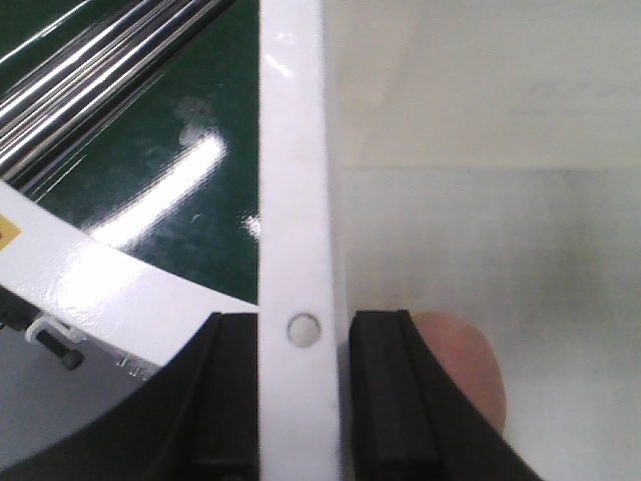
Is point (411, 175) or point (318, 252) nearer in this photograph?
point (318, 252)

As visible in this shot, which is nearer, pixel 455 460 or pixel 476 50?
pixel 455 460

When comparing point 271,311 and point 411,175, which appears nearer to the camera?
point 271,311

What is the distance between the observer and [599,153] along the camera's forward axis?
34.5 cm

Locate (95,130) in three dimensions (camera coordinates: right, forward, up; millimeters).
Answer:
(-201, 470, 83)

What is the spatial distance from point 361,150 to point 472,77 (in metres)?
0.091

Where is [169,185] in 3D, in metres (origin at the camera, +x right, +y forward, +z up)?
(-0.126, 0.450, 0.030)

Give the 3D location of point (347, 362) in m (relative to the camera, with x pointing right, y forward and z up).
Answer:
(0.007, 0.090, -0.026)

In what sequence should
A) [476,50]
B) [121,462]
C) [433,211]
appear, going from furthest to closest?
[433,211] → [476,50] → [121,462]

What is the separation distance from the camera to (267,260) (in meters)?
0.089

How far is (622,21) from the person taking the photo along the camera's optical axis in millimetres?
233

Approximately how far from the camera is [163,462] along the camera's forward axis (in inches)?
2.44

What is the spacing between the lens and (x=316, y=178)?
0.096 m

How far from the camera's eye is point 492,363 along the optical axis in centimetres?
28.0

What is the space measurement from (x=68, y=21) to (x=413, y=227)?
0.432m

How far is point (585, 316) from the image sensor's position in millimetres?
335

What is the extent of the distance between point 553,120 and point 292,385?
28.6cm

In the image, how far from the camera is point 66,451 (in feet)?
0.203

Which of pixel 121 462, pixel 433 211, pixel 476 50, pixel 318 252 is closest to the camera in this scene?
pixel 121 462

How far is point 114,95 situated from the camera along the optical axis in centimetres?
48.7

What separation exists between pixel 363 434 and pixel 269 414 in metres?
0.015

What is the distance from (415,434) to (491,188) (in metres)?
0.316

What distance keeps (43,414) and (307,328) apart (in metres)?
1.194
